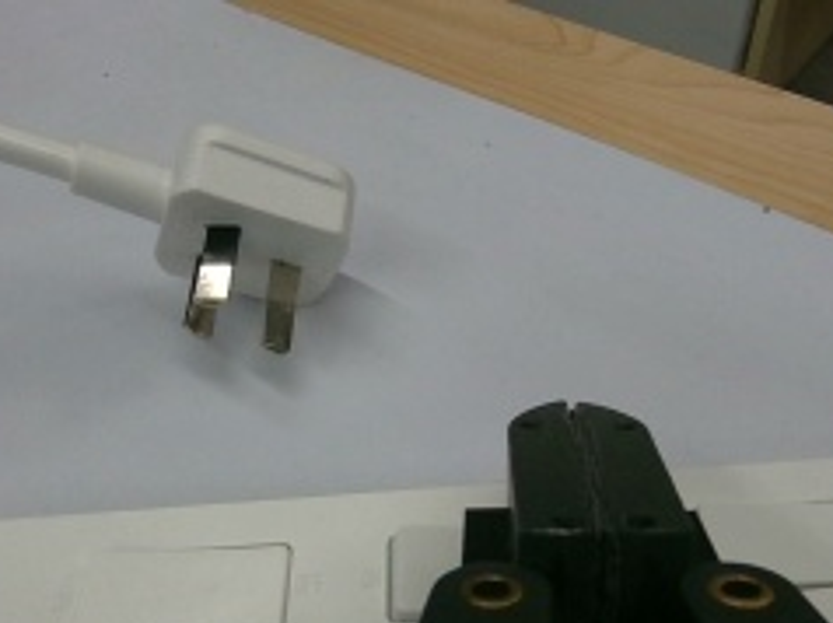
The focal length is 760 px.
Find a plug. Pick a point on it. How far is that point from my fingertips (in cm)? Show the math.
Where the fingertips would meet: at (566, 464), depth ≈ 11.2 cm
Plug: at (257, 218), depth ≈ 14.7 cm
Forward = object depth - fingertip depth = 14.7 - 11.2 = 3.5 cm
Right of the fingertips ≈ -5.7 cm
Down from the fingertips ≈ -4.5 cm
Distance = √(forward² + right² + down²) = √(3.5² + (-5.7)² + (-4.5)²) = 8.1 cm
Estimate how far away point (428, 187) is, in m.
0.208
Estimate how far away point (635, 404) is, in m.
0.161
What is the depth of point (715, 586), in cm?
7.0
